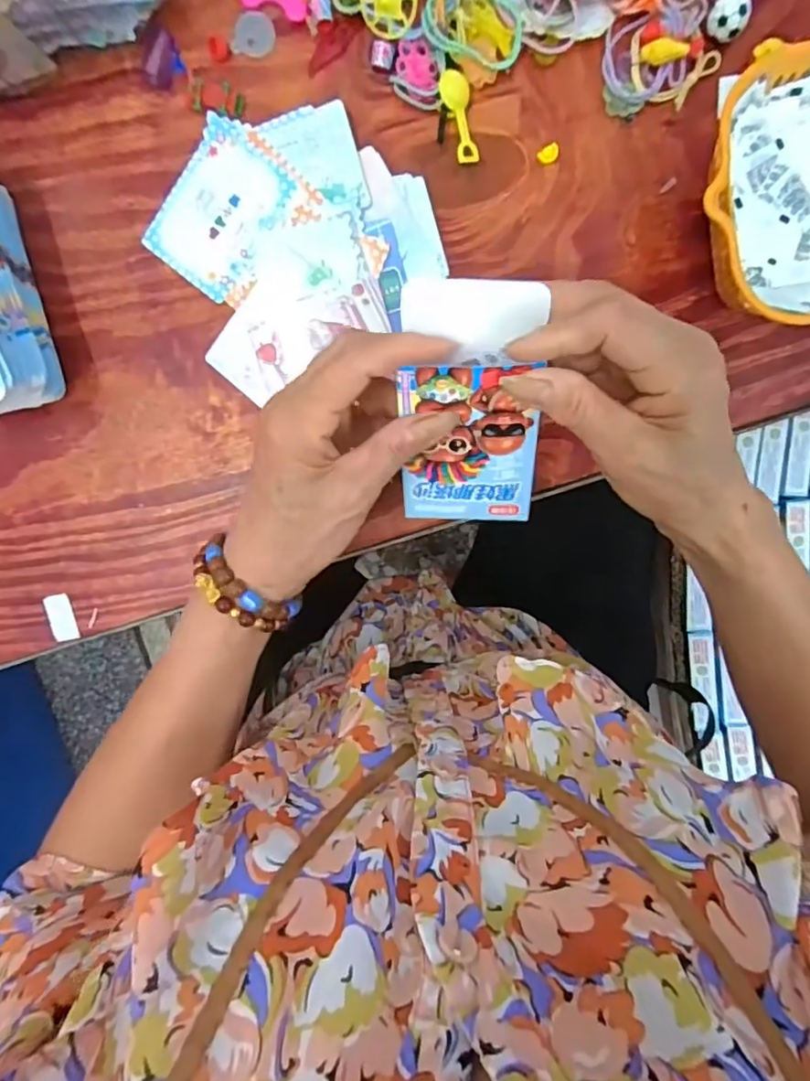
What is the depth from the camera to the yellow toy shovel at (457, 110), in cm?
34.7
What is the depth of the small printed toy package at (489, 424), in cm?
27.1
